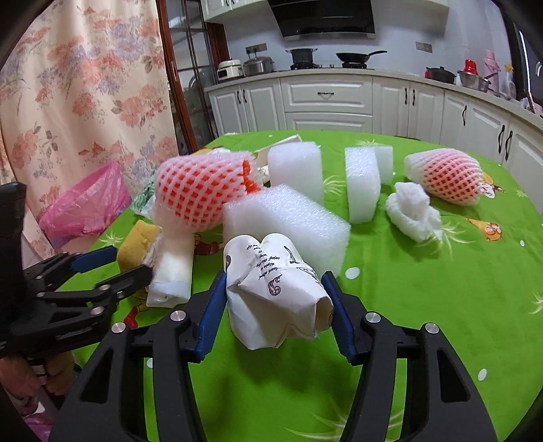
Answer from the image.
Is point (118, 313) in excess of 4 inches from the lens?
A) No
B) Yes

B)

Is point (226, 128) in excess of 180 inches from the lens?
A) No
B) Yes

A)

Is point (415, 120) in excess of 100 inches from the lens?
A) No
B) Yes

A)

Is point (215, 98) in excess of 200 inches from the lens?
A) Yes
B) No

B)

Is point (332, 371) in excess of 1.7 inches from the lens?
A) No
B) Yes

B)

Is point (314, 185) in excess of 4.1 inches from the lens?
A) Yes
B) No

A)

What's the distance from my viewpoint to point (271, 94)?
A) 59.4 inches
B) 183.2 inches
C) 33.9 inches
D) 104.4 inches

A)

